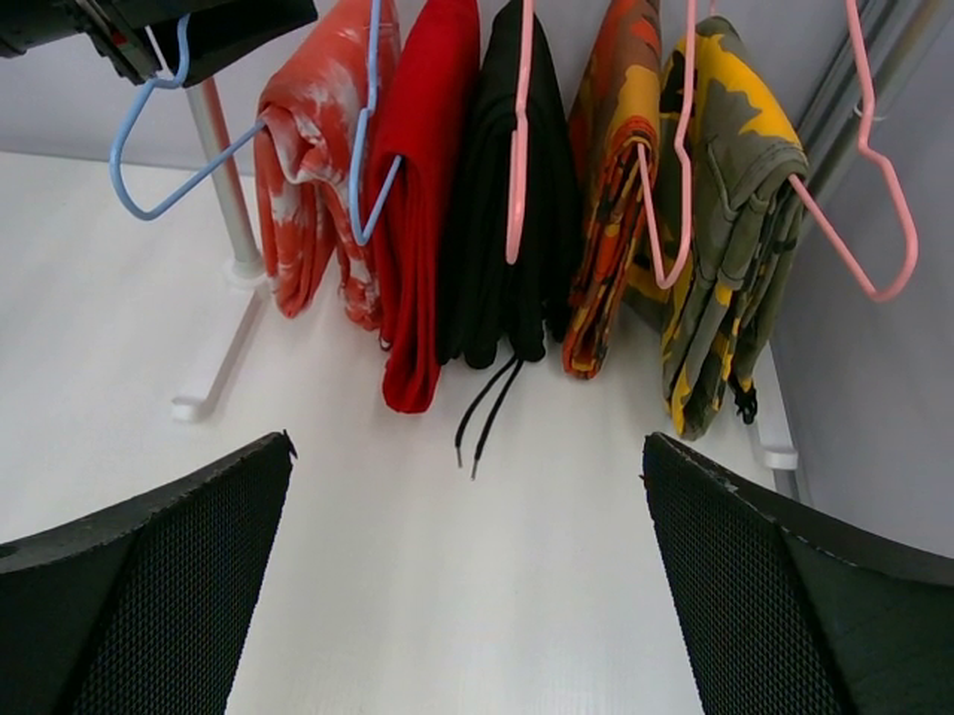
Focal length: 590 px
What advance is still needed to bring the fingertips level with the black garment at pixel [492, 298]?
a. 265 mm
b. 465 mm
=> a
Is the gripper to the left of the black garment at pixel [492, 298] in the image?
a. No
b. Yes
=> b
